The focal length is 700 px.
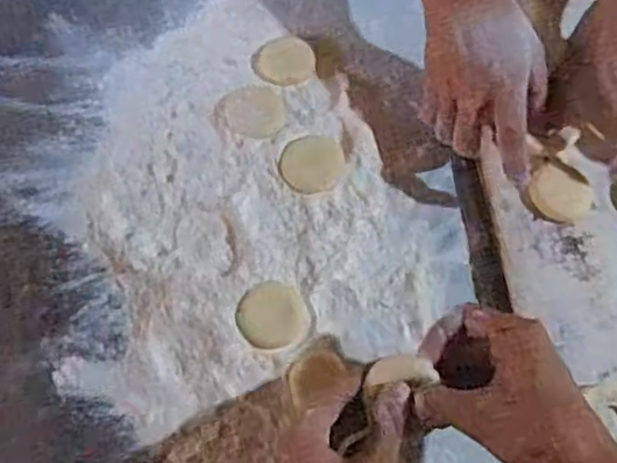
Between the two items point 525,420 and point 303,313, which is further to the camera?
point 303,313

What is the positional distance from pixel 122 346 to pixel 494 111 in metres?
0.319

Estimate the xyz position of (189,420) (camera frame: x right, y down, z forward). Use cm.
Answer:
(-8.1, 12.7, 49.7)

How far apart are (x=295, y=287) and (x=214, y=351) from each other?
7.3 centimetres

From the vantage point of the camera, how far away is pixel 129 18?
0.610m

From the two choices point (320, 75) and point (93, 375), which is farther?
point (320, 75)

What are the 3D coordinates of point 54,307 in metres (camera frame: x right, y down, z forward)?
(-0.184, 0.053, 0.518)

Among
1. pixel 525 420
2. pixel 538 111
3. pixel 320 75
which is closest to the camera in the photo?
pixel 525 420

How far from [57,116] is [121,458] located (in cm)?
27.1

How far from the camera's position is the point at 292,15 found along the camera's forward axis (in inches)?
24.43

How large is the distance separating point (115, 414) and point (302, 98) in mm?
285

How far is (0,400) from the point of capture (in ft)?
1.636

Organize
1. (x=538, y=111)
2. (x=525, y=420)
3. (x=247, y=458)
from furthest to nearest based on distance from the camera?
1. (x=538, y=111)
2. (x=247, y=458)
3. (x=525, y=420)

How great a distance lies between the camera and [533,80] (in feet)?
1.720

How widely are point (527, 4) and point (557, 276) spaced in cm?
26.2

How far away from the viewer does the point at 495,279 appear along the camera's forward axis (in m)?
0.546

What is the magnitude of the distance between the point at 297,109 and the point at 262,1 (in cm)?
11.6

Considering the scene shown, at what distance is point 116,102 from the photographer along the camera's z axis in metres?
0.578

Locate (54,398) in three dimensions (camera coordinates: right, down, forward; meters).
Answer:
(-0.175, 0.113, 0.499)

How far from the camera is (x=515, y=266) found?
0.531 meters

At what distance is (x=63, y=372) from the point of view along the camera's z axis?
0.505 meters

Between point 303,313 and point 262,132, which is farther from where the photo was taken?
point 262,132

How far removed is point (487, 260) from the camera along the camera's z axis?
556mm
